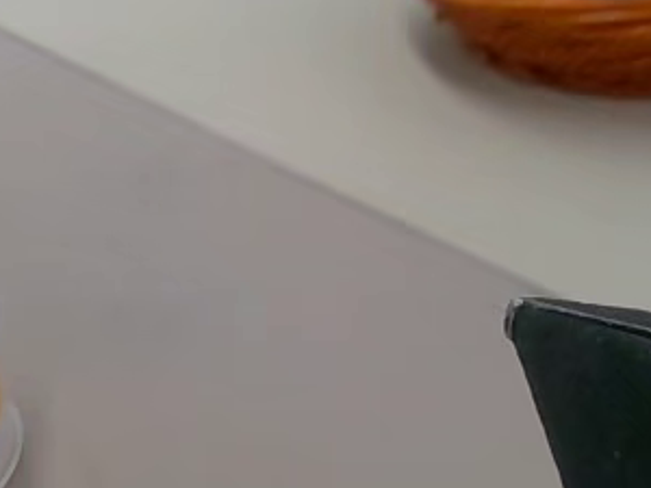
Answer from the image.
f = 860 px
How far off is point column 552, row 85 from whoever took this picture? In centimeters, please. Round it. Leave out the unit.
50
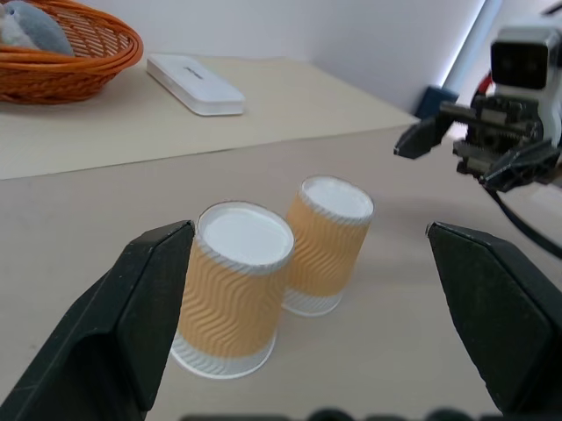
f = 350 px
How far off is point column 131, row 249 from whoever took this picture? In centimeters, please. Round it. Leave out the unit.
8
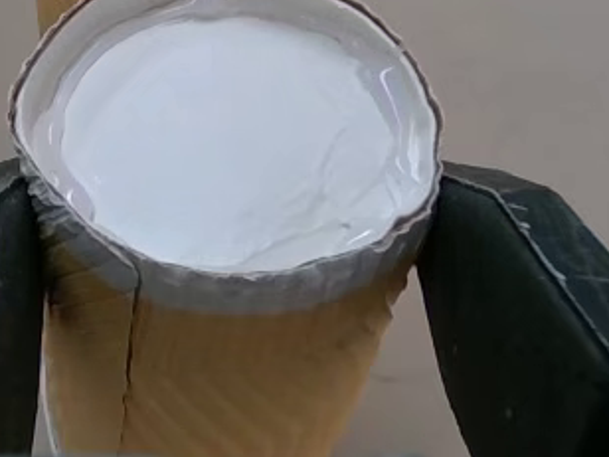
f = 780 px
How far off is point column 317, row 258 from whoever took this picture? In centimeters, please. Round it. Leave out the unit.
8
